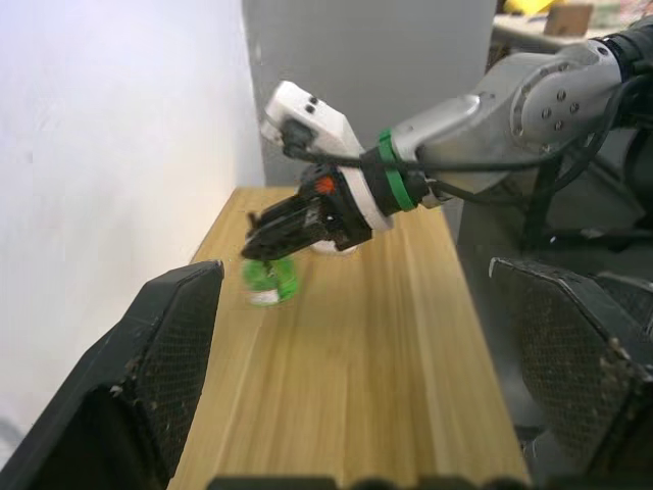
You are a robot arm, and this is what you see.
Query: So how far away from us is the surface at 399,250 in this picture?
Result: 45 cm.
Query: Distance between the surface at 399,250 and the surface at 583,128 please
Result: 23 cm.
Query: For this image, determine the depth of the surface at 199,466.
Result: 26 cm.
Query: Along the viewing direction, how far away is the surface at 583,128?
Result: 24 cm.
